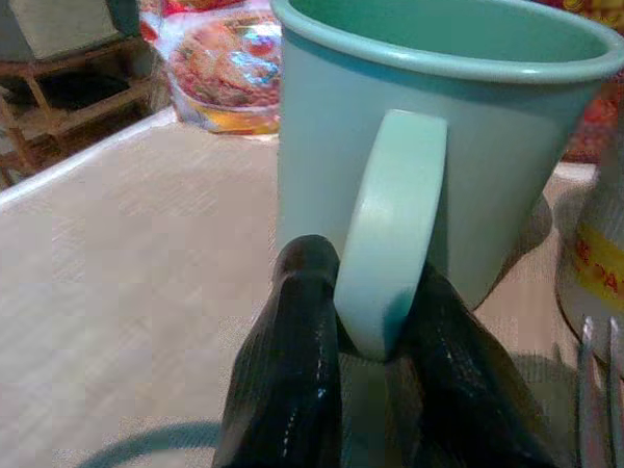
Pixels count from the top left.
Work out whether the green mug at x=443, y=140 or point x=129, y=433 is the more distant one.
point x=129, y=433
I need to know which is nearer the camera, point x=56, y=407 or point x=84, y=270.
point x=56, y=407
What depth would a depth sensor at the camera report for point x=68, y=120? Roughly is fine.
120 cm
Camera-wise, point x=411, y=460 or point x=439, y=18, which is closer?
point x=411, y=460
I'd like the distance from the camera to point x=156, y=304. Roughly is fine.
14 cm
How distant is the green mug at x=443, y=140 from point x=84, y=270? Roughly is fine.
14 cm
